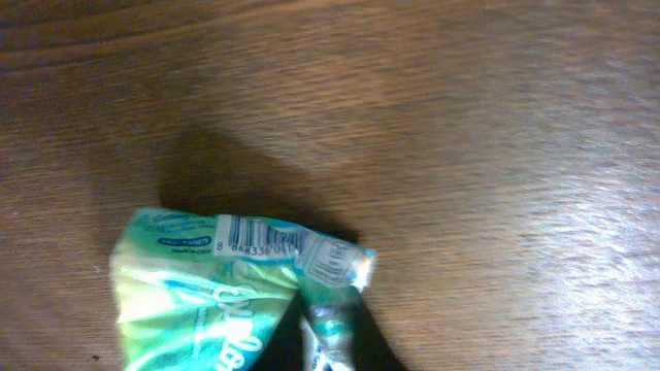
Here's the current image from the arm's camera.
(1) Is moving up or moving down in the wrist cam view what aims the gripper at the packet at (206, 278)?
Solution: up
